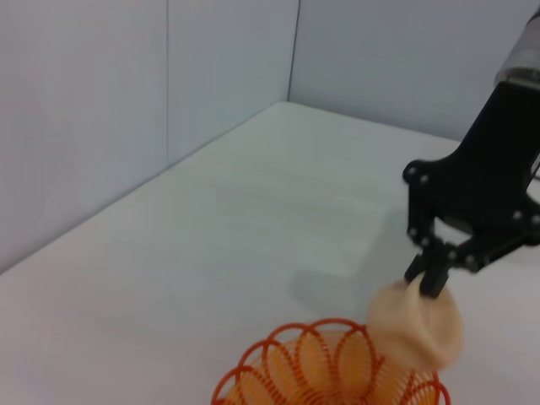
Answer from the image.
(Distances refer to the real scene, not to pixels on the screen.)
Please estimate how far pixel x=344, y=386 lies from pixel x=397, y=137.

59.3 centimetres.

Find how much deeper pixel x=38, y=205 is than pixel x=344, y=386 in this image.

12.6 centimetres.

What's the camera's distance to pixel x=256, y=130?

82.3 centimetres.

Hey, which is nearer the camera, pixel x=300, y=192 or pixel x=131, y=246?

Pixel x=131, y=246.

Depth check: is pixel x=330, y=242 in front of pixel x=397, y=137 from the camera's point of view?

Yes.

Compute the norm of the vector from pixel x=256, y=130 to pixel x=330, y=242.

31.9 centimetres.

